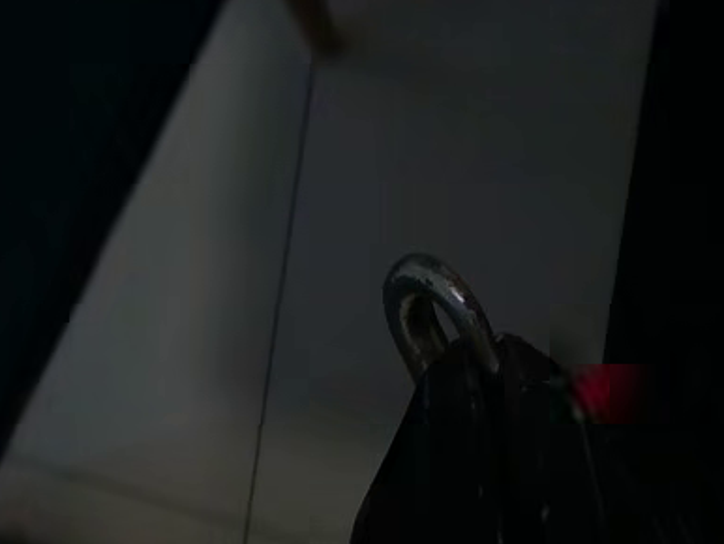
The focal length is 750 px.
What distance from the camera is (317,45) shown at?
26.98 inches

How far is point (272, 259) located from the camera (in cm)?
71.5

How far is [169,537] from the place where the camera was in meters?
0.759

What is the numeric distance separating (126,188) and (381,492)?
0.750 meters

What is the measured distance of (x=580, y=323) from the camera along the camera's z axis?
59.2 centimetres

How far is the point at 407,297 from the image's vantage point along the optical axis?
110mm

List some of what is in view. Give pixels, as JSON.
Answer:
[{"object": "metal ring", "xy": [430, 297]}]

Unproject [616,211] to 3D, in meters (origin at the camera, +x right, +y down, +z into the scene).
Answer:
(0.209, -0.050, 0.591)

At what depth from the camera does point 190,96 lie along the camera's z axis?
0.754 meters

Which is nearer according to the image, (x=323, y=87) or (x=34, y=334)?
(x=323, y=87)

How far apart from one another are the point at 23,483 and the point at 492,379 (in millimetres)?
852

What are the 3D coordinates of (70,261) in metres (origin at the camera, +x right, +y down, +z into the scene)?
(-0.300, -0.011, 0.802)

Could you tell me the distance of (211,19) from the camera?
29.51 inches

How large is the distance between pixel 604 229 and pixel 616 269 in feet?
0.110

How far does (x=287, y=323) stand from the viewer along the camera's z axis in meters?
0.707

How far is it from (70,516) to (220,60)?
0.496m

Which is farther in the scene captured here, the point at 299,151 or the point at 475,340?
the point at 299,151
